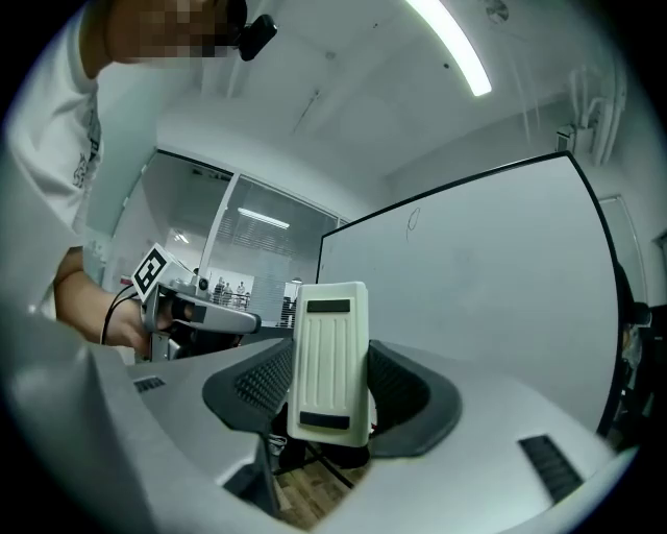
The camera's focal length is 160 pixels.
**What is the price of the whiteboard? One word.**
Unknown

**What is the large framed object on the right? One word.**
Whiteboard

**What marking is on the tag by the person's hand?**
A black-and-white square code

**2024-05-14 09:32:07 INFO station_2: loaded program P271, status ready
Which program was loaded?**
The loaded program was P271.

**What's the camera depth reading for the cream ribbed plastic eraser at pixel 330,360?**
0.3 feet

